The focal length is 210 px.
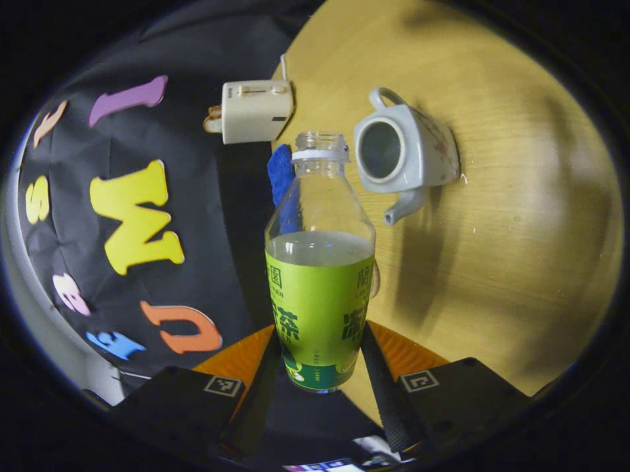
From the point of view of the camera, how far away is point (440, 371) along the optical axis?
0.203 feet

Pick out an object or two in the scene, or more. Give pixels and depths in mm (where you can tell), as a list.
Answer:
- bottle (319, 275): 89 mm
- teapot (405, 151)

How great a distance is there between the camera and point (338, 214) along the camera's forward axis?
0.094m

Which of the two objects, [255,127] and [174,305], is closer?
[255,127]

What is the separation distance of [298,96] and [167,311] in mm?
806

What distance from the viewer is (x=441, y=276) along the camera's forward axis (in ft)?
0.514

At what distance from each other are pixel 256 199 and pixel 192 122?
34.6cm

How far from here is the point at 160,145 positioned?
1.412ft

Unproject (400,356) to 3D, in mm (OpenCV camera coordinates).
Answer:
(47, 74, 90)

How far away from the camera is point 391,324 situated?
0.233 meters

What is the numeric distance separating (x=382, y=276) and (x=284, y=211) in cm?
18.2

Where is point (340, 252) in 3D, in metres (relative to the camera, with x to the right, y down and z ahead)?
(0.011, 0.008, 0.091)

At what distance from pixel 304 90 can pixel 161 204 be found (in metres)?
0.495

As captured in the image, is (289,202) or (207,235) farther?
(207,235)

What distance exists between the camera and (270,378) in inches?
3.51

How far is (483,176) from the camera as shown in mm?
105

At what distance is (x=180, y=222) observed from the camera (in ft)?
1.675

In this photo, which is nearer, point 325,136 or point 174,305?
point 325,136
